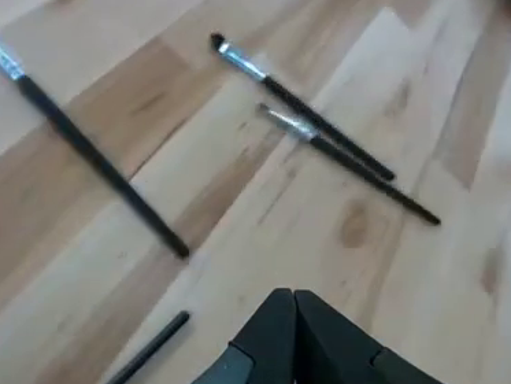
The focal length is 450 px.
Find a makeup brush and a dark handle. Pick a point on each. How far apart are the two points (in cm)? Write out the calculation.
Makeup brush: at (232, 54), depth ≈ 25.7 cm
Dark handle: at (296, 103), depth ≈ 26.8 cm
Difference across the image ≈ 4.6 cm
Depth difference = 26.8 − 25.7 = 1.1 cm
Total distance = √(difference across the image² + depth difference²) = √(4.6² + 1.1²) = 4.7 cm
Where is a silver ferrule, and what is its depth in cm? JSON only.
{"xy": [10, 66], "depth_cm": 19.4}
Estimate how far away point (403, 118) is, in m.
0.31
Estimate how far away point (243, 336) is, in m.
0.08
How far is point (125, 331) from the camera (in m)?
0.18
